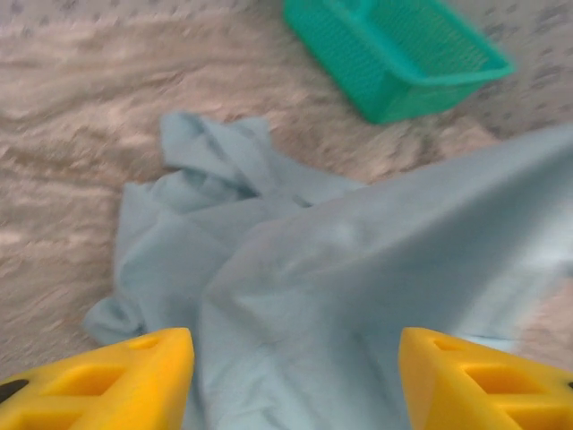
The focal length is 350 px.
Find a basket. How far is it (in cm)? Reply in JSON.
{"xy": [406, 58], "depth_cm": 65.2}
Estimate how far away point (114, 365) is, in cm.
7.1
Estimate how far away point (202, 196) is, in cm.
34.3
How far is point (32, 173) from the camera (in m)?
0.318
